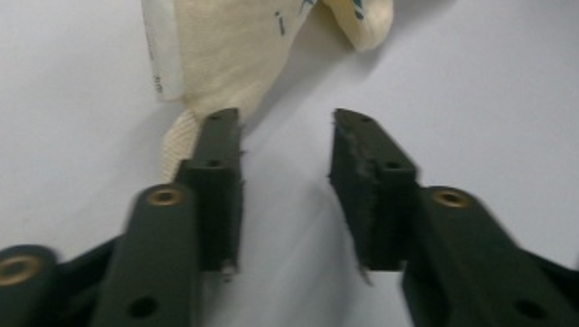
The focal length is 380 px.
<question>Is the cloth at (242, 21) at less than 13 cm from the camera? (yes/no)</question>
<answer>yes</answer>
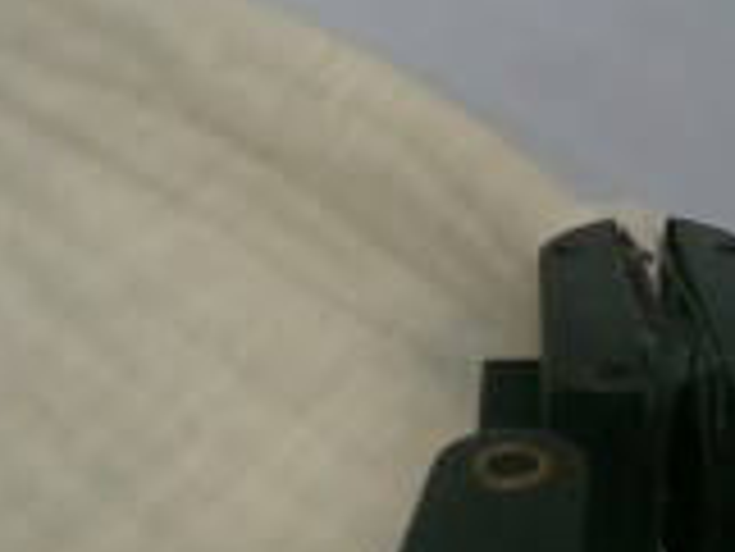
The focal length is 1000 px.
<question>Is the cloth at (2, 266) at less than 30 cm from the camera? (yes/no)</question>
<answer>yes</answer>
